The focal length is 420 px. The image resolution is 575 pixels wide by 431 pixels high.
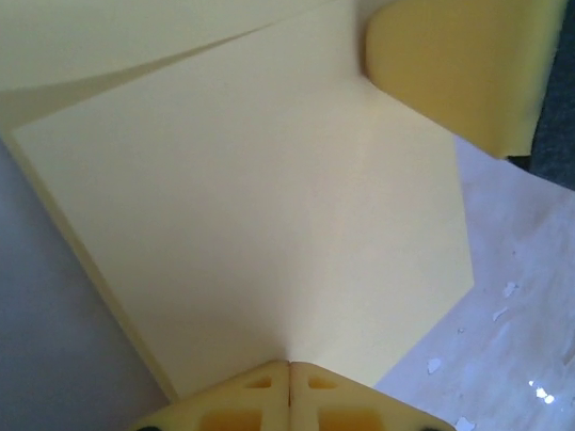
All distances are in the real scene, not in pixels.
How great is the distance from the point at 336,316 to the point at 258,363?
24 millimetres

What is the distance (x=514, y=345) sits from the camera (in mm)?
170

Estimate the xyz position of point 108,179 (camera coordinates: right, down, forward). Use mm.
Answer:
(-29, -6, 67)

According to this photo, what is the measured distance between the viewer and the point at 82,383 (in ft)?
0.23

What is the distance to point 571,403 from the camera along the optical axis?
22.8 cm

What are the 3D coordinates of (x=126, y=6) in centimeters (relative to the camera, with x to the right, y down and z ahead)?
(-2.5, -3.2, 6.5)

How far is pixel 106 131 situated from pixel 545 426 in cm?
24.7

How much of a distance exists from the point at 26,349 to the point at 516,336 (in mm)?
173

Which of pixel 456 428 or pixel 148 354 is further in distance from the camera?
pixel 456 428

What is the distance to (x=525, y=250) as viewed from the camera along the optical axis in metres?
0.16

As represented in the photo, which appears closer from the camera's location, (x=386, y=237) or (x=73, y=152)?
(x=73, y=152)

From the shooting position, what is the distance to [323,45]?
8.8 cm

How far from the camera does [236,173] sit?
8.1cm

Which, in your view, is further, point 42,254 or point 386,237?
point 386,237

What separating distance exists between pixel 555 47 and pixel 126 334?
8.4cm

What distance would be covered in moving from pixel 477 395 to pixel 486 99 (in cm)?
12.9

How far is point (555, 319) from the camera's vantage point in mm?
191

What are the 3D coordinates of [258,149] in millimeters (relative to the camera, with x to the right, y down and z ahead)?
(-6, -13, 83)

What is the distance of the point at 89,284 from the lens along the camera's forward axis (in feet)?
0.22

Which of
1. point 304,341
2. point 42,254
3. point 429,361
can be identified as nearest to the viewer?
point 42,254

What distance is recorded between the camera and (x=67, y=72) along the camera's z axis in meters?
0.06

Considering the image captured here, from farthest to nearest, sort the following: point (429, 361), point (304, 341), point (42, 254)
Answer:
point (429, 361), point (304, 341), point (42, 254)
